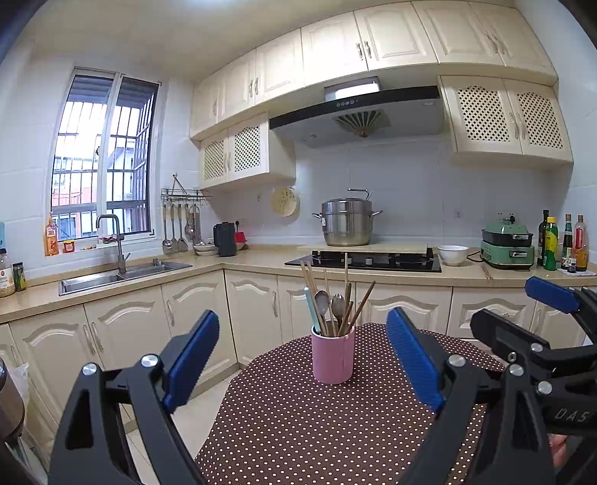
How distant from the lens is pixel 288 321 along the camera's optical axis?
1155 mm

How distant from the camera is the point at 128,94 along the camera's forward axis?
47.78 inches

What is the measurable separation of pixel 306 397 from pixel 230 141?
168.2 centimetres

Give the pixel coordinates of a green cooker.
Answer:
(507, 244)

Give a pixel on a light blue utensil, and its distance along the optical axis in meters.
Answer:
[313,310], 0.431 meters

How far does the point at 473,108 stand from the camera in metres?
0.765

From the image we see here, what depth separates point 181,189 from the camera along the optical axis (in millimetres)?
1659

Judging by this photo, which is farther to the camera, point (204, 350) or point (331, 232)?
point (331, 232)

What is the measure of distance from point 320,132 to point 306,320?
1067 millimetres

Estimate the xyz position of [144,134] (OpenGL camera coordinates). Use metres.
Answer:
(-1.223, 0.866, -1.443)

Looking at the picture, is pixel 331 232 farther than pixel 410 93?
Yes

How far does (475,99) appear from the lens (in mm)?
745

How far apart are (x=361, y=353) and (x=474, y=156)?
1.080m

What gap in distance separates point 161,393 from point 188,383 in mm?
17

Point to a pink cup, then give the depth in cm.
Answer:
[333, 358], 38.5 cm

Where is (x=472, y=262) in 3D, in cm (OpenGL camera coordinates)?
(84.5, -9.0, -91.9)

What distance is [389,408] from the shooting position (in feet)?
0.986

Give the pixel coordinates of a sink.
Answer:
[119,273]

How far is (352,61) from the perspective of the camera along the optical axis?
94.1cm

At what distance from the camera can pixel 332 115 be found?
3.381 feet

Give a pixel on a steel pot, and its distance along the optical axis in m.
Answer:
(346, 221), 1.166 m

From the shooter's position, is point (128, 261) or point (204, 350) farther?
point (128, 261)

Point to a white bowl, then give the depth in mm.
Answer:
(452, 254), 875 mm
